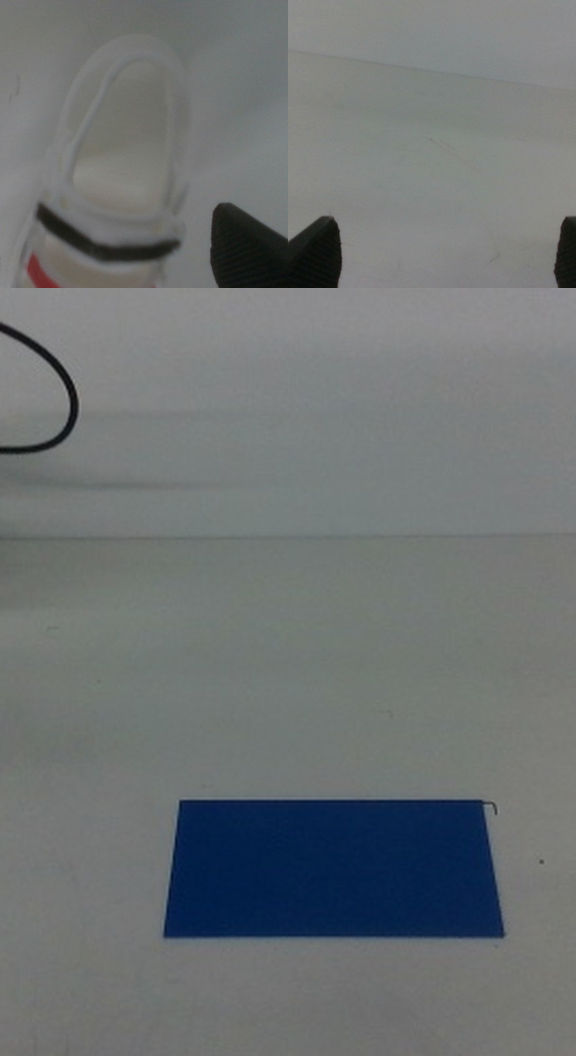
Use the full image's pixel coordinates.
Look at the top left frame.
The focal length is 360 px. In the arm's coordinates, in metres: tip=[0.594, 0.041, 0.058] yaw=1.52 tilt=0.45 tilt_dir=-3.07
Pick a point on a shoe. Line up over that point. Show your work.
Shoe: at (117, 176)
Where the gripper would land: (109, 232)
Offset right in the picture ≈ 0.003 m
Offset up in the picture ≈ 0.017 m
Picture right, in the arm's axes = (cos(yaw), sin(yaw)) = (cos(1.52), sin(1.52)) = (0.051, 0.999)
Picture up, in the arm's axes = (-sin(yaw), cos(yaw)) = (-0.999, 0.051)
Move = offset right * picture right + offset up * picture up = 0.003 * (0.051, 0.999) + 0.017 * (-0.999, 0.051) = (-0.017, 0.004) m
New position = tip + move = (0.594, 0.041) + (-0.017, 0.004) = (0.577, 0.045) m
Length of the move = sqrt((-0.017)^2 + 0.004^2) = 0.017 m
Lined up to begin with (within 0.02 m)? 0.017 < 0.02, so yes
